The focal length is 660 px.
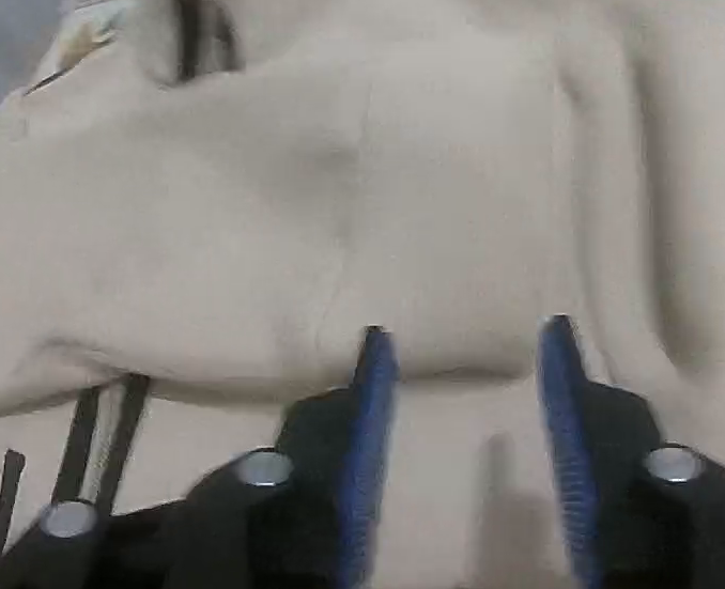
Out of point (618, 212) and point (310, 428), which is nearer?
point (310, 428)

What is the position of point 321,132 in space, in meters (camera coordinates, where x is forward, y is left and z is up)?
(0.253, 0.017, 0.063)

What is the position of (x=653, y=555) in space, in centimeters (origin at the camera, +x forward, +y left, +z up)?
(7.0, -3.4, -3.3)

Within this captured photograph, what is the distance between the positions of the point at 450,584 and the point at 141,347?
0.509ft

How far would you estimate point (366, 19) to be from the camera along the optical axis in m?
0.28

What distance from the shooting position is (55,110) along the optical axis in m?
0.41

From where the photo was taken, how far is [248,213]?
27.4 cm

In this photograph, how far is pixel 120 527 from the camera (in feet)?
0.27

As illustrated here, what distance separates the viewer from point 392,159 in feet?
0.75

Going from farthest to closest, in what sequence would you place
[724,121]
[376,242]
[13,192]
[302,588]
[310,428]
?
[13,192]
[376,242]
[724,121]
[310,428]
[302,588]

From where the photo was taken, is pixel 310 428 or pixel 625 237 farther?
pixel 625 237

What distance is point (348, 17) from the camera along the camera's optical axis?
286 mm

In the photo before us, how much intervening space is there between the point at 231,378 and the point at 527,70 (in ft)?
0.53

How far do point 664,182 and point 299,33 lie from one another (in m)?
0.19

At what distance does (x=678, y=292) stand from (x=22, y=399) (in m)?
0.30

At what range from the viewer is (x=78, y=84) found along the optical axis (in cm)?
39.9

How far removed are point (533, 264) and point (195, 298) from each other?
5.48 inches

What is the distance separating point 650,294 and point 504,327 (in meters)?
0.04

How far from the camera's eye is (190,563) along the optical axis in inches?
2.75

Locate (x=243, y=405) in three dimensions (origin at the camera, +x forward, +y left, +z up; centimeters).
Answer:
(24.2, 4.5, -4.2)

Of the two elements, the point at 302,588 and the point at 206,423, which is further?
the point at 206,423

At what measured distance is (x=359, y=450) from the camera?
0.301 feet

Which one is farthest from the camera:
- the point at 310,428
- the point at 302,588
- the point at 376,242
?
the point at 376,242
